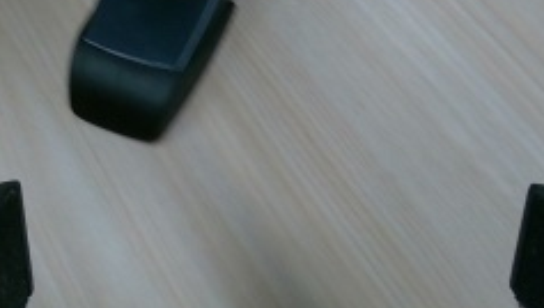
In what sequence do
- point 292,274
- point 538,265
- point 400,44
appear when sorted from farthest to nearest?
1. point 400,44
2. point 292,274
3. point 538,265

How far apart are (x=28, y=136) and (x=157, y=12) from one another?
7.1 cm

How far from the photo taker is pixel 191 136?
18.5 centimetres

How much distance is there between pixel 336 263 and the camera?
168mm

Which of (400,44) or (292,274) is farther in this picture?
(400,44)

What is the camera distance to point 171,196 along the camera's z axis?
0.179 metres

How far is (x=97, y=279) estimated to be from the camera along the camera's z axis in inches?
6.79

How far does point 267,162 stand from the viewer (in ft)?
0.590

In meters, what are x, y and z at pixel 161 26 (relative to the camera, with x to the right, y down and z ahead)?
(-0.040, -0.046, 0.179)

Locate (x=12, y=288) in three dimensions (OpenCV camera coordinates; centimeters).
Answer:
(-4.3, 2.3, 7.9)

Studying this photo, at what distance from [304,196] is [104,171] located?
7.5 centimetres

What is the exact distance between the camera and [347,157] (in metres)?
0.178

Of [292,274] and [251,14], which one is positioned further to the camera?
[251,14]

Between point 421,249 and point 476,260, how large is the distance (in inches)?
0.67

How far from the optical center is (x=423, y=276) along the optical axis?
6.49 inches

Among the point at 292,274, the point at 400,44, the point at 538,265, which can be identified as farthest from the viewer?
the point at 400,44

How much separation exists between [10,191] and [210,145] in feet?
0.344

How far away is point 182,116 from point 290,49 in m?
0.048

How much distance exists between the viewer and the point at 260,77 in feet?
0.621

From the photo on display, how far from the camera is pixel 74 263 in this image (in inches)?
6.88

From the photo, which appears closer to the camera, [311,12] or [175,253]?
[175,253]

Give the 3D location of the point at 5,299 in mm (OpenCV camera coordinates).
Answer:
(-43, 24, 77)

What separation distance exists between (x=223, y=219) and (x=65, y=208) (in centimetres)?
6.1
